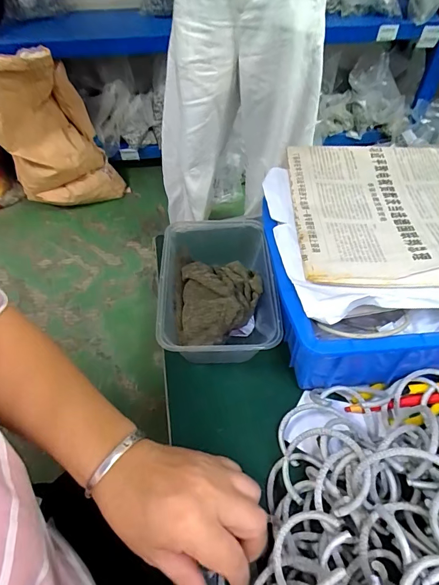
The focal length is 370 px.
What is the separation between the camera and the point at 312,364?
1.090 feet

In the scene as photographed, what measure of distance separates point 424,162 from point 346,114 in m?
1.483

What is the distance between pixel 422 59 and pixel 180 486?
1.986m

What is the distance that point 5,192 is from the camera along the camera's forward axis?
1.680 metres

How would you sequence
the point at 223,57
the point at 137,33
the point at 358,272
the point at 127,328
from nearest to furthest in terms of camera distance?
the point at 358,272, the point at 223,57, the point at 127,328, the point at 137,33

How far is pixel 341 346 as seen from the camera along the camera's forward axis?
0.275 metres

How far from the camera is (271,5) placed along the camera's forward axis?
78.5 centimetres

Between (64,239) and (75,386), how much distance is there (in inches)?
55.48

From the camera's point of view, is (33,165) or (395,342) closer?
(395,342)

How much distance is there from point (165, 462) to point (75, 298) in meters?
1.171

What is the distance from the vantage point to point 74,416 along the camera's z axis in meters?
0.280

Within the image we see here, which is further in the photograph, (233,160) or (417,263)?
(233,160)

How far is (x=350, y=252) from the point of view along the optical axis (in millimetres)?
330

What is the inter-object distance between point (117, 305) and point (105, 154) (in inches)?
32.61

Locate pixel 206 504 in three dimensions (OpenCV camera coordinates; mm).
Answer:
(-9, 137, 239)

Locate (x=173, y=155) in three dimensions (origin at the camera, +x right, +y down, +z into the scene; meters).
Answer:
(-0.152, -0.457, 1.228)

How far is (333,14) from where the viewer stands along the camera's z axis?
1.437 metres

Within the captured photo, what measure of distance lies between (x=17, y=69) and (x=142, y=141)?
55.8 cm

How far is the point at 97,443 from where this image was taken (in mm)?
266

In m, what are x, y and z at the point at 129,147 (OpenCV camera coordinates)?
(-0.438, -0.703, 1.791)

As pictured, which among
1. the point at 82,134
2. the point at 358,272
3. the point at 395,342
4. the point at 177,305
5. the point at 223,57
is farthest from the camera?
the point at 82,134

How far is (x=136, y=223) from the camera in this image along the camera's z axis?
64.67 inches

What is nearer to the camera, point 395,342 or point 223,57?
point 395,342
